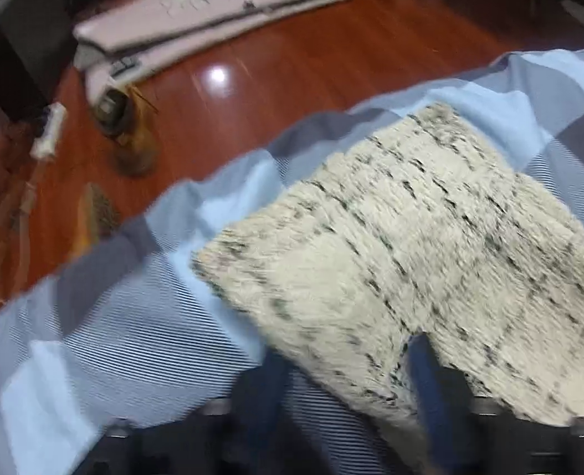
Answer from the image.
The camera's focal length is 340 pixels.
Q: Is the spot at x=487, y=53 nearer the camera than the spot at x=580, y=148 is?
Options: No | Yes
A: No
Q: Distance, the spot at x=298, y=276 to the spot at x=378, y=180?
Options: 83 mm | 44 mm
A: 44 mm
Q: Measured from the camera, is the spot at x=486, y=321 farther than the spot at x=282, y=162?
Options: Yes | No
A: No
